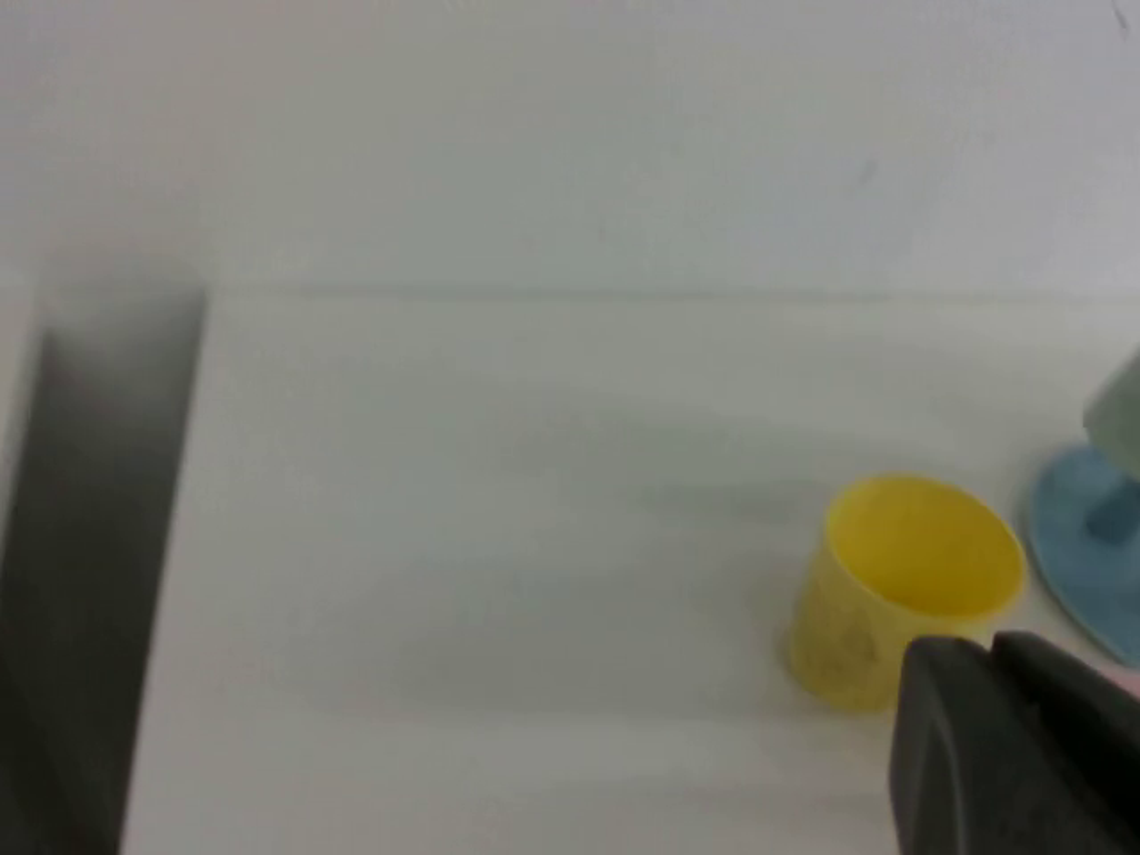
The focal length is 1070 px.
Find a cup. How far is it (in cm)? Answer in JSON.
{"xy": [916, 560], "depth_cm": 45.6}
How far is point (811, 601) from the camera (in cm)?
44.6
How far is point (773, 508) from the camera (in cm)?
56.9
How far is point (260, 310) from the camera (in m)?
0.631
